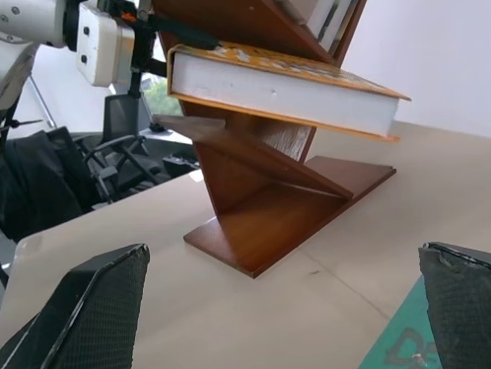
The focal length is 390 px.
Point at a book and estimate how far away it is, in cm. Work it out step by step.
Position in the image: (241, 78)
Edges: (168, 63), (395, 110)
Size in the image = sqrt((395 - 168)^2 + (110 - 63)^2) = 232 px
True size ≈ 19.7 cm
Distance = focal length * true size / size in the image = 390 * 19.7 / 232 = 33.1 cm
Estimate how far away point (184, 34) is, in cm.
32.1
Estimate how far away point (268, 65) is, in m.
0.327
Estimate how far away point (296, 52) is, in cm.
45.7
